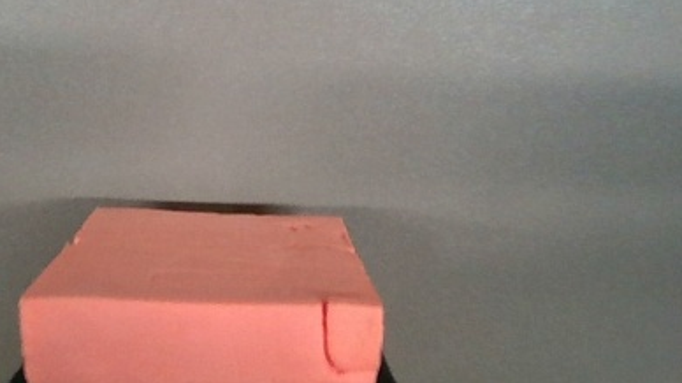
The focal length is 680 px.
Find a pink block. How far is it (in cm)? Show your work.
Pixel: (203, 346)
Edge pixels: (25, 368), (377, 368)
Size in the image = 377 - 25 = 352 px
Physical size ~ 6.0 cm
Distance from the camera = focal length * physical size / size in the image = 680 * 6.0 / 352 = 11.6 cm
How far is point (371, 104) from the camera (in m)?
0.19
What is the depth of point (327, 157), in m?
0.19
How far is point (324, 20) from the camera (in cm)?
18.7
